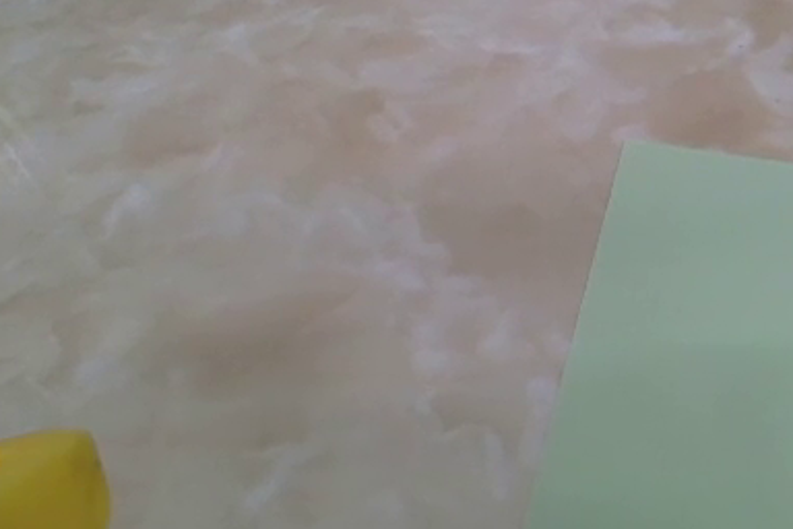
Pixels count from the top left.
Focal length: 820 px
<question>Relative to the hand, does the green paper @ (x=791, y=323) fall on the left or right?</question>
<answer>right</answer>
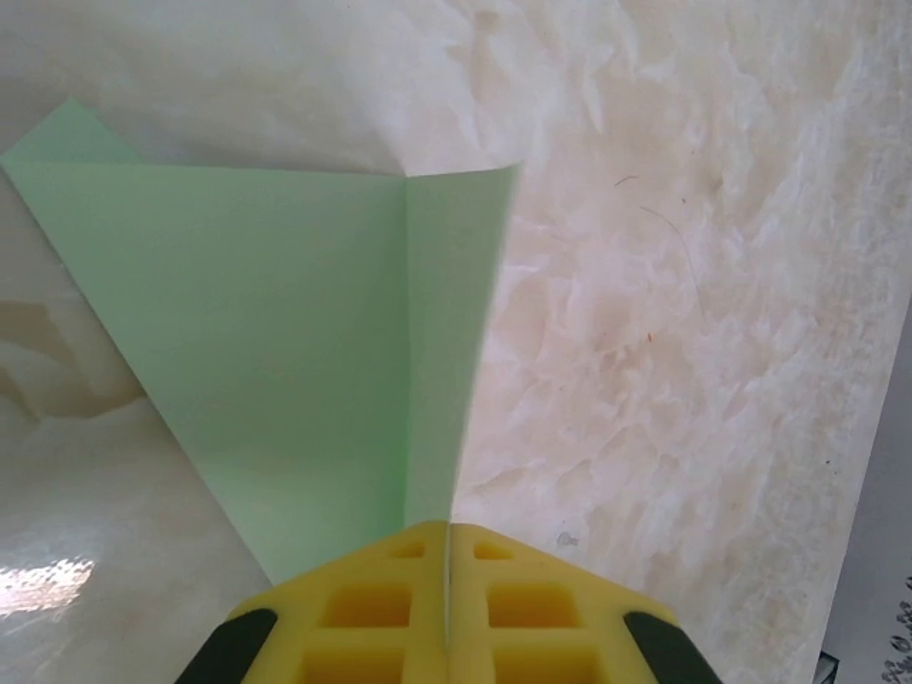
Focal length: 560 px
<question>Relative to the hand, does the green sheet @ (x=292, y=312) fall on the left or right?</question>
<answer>left</answer>
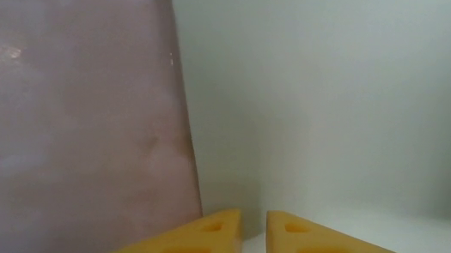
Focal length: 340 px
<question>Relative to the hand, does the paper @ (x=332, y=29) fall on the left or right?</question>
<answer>right</answer>
